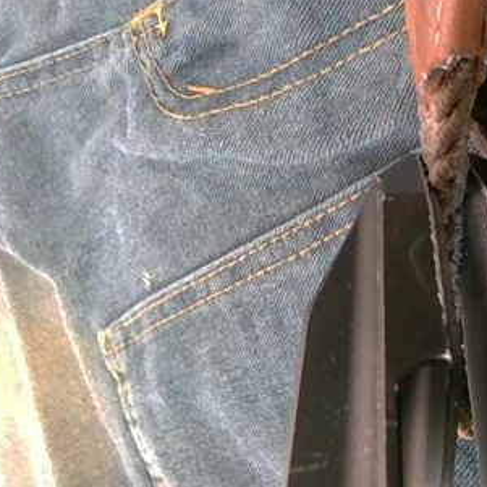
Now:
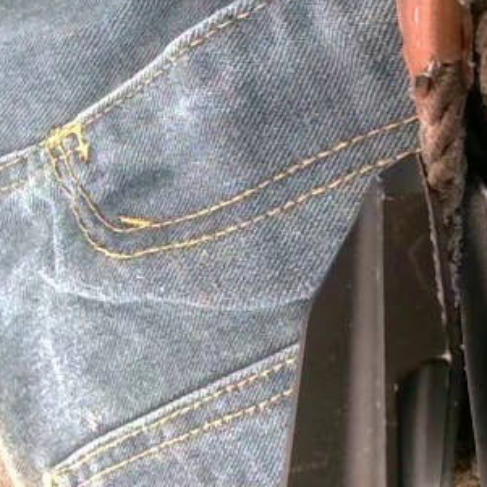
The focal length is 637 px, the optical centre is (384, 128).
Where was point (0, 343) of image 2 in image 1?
[68, 215]
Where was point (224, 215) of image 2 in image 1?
[281, 77]
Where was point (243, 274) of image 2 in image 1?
[292, 128]
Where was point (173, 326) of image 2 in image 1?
[227, 185]
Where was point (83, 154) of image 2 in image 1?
[161, 31]
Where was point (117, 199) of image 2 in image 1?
[187, 70]
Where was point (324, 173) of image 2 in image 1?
[371, 34]
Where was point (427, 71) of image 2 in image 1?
moved
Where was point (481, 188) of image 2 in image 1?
on the gripper
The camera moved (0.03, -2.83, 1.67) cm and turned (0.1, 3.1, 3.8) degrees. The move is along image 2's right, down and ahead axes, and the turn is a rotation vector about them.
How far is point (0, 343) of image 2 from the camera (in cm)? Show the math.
In image 1: (68, 215)
Lens distortion: too large to triangulate
Estimated depth ≈ 18.5 cm
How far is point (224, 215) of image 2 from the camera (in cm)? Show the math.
In image 1: (281, 77)
Lens distortion: small
Corrected for the turn = (281, 77) rotated by (-0.1, -3.1, -3.8) degrees = (242, 86)
Disparity in y = 86 - 215 = -129 px
Pixels from centre = 86 - 128 = -42 px
Depth = (focal length * move down - pixels from centre * move ahead) / disparity = (637 * (-2.83) - (-42) * 1.67) / (-129) = (-1802.71 - (-70.14)) / (-129) = -1732.57 / (-129) = 13.4 cm
